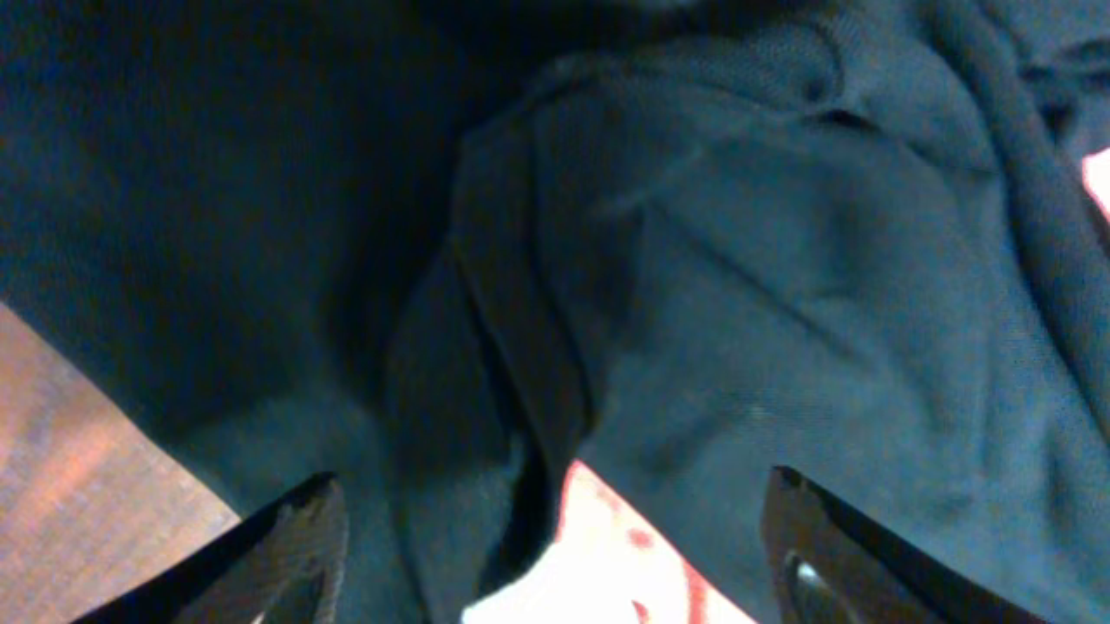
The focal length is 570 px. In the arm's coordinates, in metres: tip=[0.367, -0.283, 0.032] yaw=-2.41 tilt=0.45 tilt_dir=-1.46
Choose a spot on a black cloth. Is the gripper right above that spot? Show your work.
Black cloth: at (737, 267)
Spot straight below the gripper: (514, 462)
Offset right in the image ≈ 0.056 m
Offset up in the image ≈ 0.043 m
Image right, in the arm's axes = (cos(yaw), sin(yaw)) = (cos(-2.41), sin(-2.41)) = (-0.744, -0.668)
Image up, in the arm's axes = (-sin(yaw), cos(yaw)) = (0.668, -0.744)
Move = offset right × image right + offset up × image up = 0.056 × (-0.744, -0.668) + 0.043 × (0.668, -0.744) = (-0.013, -0.069) m
New position = tip + move = (0.367, -0.283) + (-0.013, -0.069) = (0.354, -0.352) m
Length of the move = √((-0.013)² + (-0.069)²) = 0.070 m
Lined up (within 0.02 m)? 0.070 ≥ 0.02, so no
